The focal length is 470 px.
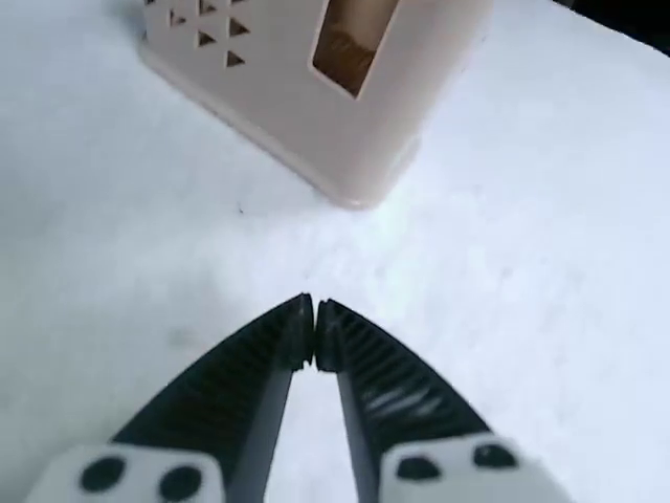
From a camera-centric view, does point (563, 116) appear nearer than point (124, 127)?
No

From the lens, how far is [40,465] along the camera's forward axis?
0.140 metres

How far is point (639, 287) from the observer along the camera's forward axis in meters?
0.249

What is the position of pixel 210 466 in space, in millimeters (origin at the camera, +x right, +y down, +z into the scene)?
(-21, 34, 75)

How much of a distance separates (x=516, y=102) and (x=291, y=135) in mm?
165

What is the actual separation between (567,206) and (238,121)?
18.2 cm

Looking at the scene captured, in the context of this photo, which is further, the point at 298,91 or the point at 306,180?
the point at 306,180

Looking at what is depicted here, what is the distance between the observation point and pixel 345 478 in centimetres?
16.3

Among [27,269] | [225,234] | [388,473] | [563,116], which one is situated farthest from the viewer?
[563,116]

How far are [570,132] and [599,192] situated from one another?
0.045m

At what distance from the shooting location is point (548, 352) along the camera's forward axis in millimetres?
212

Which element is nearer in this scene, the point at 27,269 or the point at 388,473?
the point at 388,473

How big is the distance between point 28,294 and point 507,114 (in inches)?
10.24

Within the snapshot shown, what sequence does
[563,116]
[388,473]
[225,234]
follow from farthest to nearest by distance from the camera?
1. [563,116]
2. [225,234]
3. [388,473]

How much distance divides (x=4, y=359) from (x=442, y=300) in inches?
6.42

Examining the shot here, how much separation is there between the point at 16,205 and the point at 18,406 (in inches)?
2.92

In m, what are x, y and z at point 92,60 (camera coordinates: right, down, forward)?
(-0.117, -0.088, 0.219)

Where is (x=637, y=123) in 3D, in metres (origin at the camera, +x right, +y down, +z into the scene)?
(0.199, -0.088, 0.324)

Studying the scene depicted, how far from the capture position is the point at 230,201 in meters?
0.202

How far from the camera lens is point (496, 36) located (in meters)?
0.325

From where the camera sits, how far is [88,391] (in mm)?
153

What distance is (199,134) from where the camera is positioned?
0.701ft

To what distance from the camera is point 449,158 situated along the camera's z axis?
254 millimetres
